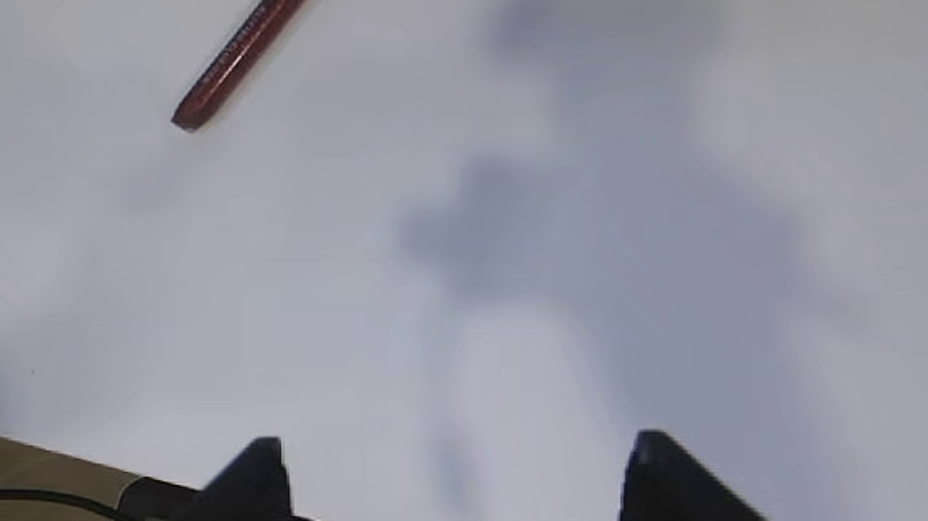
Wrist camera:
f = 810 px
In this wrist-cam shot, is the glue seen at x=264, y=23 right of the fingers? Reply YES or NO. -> NO
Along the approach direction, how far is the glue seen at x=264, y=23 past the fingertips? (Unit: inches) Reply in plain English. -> The glue seen at x=264, y=23 lies ahead of the gripper tips, along the gripper axis, by 11.7 in.
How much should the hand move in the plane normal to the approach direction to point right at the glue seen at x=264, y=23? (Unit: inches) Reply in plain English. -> To line the gripper up with the glue seen at x=264, y=23 in its own frame, it should move 3.2 in left and 1.1 in up.
